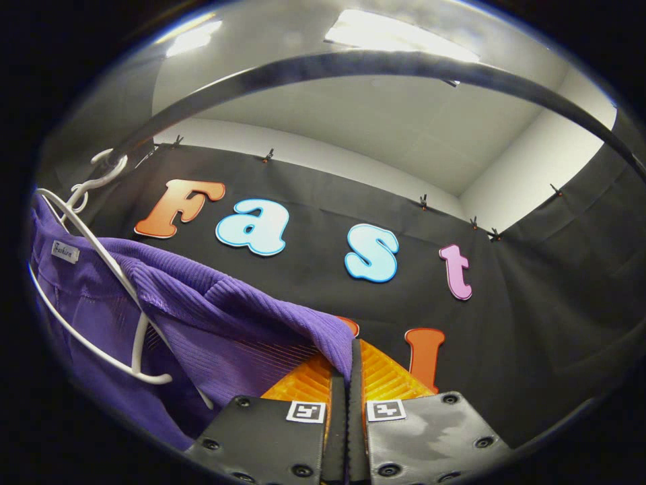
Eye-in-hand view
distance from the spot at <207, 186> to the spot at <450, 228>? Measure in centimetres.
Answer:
102.3
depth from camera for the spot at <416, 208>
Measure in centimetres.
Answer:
89.9
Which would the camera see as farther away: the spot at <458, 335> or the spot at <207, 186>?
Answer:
spot at <207, 186>
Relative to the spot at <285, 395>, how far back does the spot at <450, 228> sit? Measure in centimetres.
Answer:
78.8
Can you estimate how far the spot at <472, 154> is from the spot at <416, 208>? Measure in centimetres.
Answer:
109.0
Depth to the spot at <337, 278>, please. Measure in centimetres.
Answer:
63.4
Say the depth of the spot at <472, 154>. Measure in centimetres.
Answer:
132.0
